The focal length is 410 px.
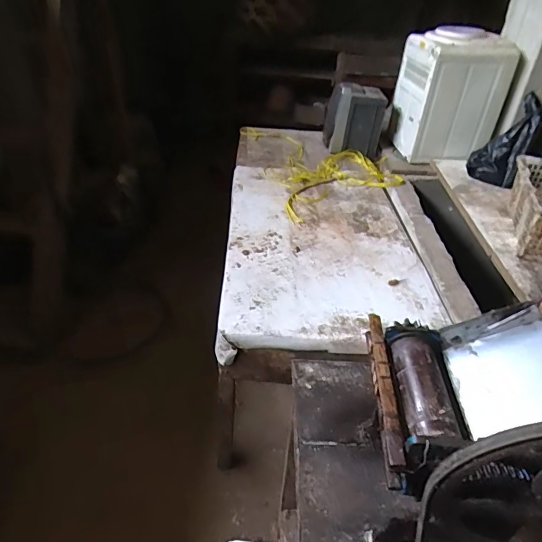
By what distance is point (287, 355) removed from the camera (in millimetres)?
963

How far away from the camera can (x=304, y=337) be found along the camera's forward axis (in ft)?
3.030

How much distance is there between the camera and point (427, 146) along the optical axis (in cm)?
160.8

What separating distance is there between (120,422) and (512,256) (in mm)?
1313

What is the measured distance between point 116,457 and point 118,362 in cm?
33.8

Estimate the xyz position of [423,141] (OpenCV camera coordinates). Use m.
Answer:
(0.585, -0.498, 1.592)

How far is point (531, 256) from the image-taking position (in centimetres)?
112.8

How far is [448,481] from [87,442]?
1.237 m

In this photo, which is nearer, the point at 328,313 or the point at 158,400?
the point at 328,313

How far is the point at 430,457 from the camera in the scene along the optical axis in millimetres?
455

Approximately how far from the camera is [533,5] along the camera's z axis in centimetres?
141.0

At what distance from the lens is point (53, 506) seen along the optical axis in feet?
3.942

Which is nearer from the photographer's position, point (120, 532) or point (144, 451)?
point (120, 532)

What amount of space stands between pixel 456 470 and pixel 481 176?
4.426 ft

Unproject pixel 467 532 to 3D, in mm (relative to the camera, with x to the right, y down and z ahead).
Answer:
(220, 293, 482)

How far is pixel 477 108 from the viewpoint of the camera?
150.8cm

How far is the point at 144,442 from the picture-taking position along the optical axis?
4.471ft

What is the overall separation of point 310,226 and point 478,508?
926 millimetres

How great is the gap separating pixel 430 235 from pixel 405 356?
2.693 feet

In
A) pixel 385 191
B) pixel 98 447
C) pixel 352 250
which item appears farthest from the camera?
pixel 385 191

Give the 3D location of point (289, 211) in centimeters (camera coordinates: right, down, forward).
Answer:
(5.9, -19.7, 135.4)

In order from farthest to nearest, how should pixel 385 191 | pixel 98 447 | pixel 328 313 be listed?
pixel 385 191
pixel 98 447
pixel 328 313
